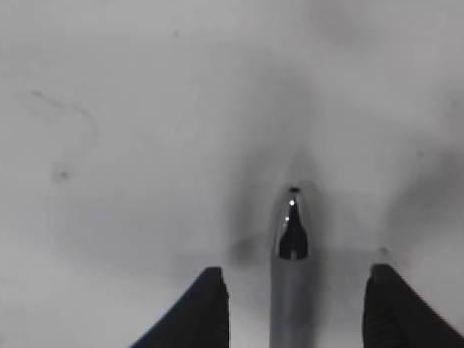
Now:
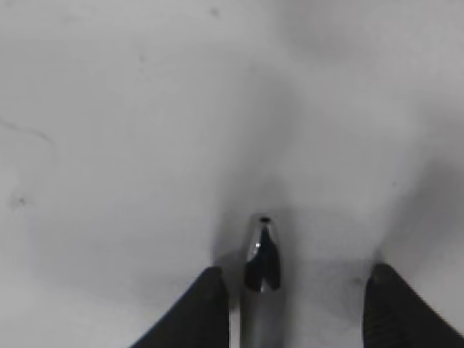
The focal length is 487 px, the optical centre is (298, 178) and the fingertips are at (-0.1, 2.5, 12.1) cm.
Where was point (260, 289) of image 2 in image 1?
[290, 257]
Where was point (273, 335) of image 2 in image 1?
[302, 303]
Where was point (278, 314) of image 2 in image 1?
[307, 282]
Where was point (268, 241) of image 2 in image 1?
[296, 212]
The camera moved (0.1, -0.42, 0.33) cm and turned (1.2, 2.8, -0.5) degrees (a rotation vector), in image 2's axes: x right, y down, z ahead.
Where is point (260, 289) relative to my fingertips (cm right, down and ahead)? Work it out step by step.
Match in image 1: (290, 257)
Lens distortion: small
Without the rotation = (290, 257) rotated by (-1.2, -2.8, 0.5) degrees = (265, 268)
Shift in y = 268 - 289 = -21 px
Pixels from centre = 268 - 178 = 90 px
Depth = (focal length * move down - pixels from centre * move ahead) / shift = (487 * (-0.42) - 90 * 0.33) / (-21) = (-204.54 - 29.7) / (-21) = -234.24 / (-21) = 11.2 cm
Right of the camera = (x - centre x) * depth / focal length = (260 - 298) * 11.2 / 487 = -0.9 cm
Down from the camera = (y - centre y) * depth / focal length = (289 - 178) * 11.2 / 487 = 2.6 cm
Offset = (right, down, depth) - fingertips = (-0.9, 2.6, 11.2) - (-0.1, 2.5, 12.1) = (-0.8, 0.1, -0.9) cm
If I closed now, would that point be between the fingertips? yes
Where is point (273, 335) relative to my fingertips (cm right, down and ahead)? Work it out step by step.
Match in image 1: (302, 303)
Lens distortion: small
Without the rotation = (302, 303) rotated by (-1.2, -2.8, 0.5) degrees = (277, 314)
Shift in y = 314 - 335 = -21 px
Pixels from centre = 314 - 178 = 136 px
Depth = (focal length * move down - pixels from centre * move ahead) / shift = (487 * (-0.42) - 136 * 0.33) / (-21) = (-204.54 - 44.88) / (-21) = -249.42 / (-21) = 11.9 cm
Right of the camera = (x - centre x) * depth / focal length = (273 - 298) * 11.9 / 487 = -0.6 cm
Down from the camera = (y - centre y) * depth / focal length = (335 - 178) * 11.9 / 487 = 3.8 cm
Offset = (right, down, depth) - fingertips = (-0.6, 3.8, 11.9) - (-0.1, 2.5, 12.1) = (-0.5, 1.3, -0.2) cm
If I closed now, would that point be between the fingertips? maybe
